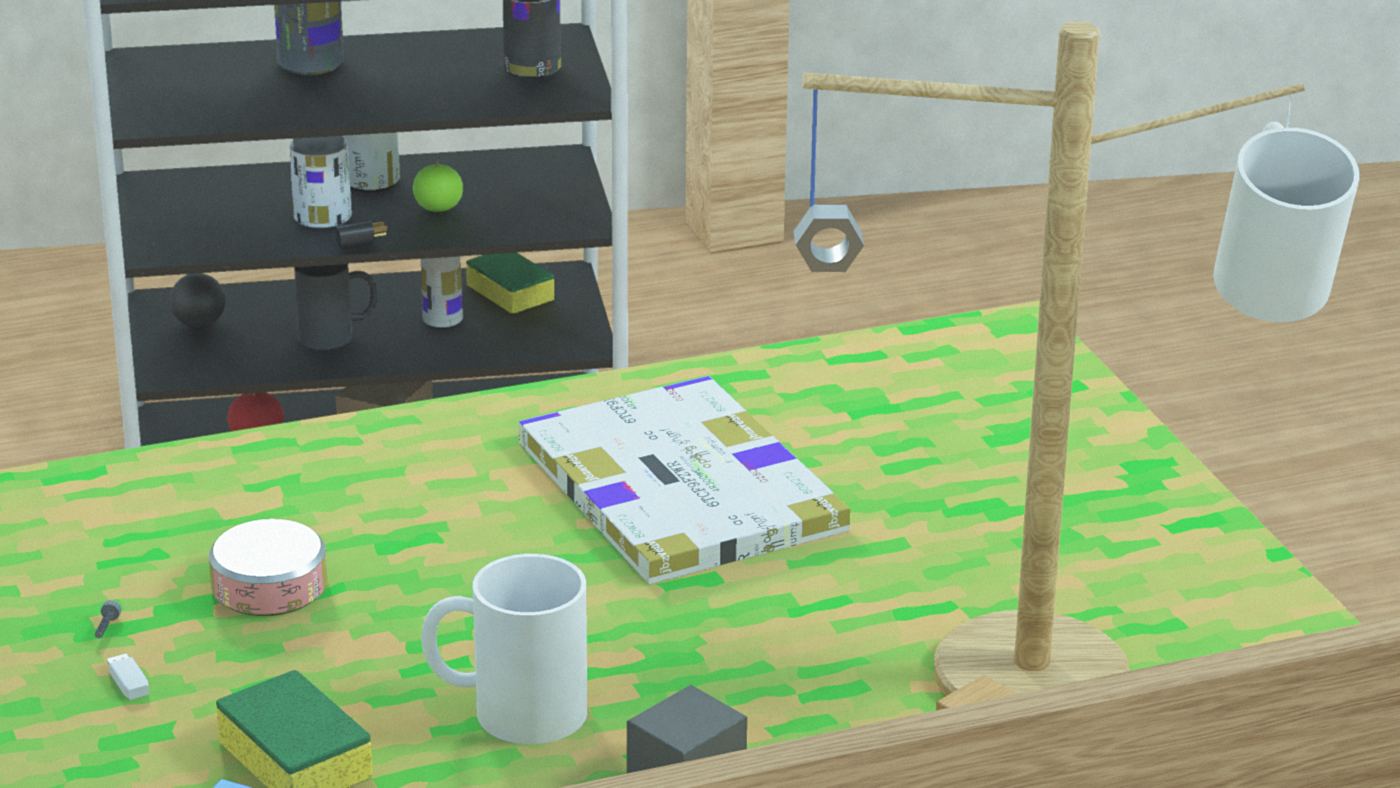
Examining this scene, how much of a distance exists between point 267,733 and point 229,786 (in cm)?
10.8

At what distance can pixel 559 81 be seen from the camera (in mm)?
3908

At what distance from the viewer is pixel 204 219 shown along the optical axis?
12.959 feet

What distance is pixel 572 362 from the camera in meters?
3.992

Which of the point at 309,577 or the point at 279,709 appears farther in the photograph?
the point at 309,577

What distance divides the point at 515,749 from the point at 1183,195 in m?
3.024

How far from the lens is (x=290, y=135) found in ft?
12.374

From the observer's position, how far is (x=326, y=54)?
3.907m

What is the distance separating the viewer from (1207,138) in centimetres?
494.5

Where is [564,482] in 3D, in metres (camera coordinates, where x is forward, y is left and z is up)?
(2.361, 0.105, -0.069)

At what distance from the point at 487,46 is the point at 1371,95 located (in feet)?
5.476

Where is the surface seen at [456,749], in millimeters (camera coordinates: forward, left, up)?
(2069, 165, -242)

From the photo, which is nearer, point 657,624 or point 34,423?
point 657,624

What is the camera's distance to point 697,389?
2470 mm

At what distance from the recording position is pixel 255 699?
2.057m

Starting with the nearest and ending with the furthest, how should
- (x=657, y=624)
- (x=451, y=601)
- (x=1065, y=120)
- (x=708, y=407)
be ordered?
(x=1065, y=120), (x=451, y=601), (x=657, y=624), (x=708, y=407)

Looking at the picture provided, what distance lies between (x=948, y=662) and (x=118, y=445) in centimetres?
225.1

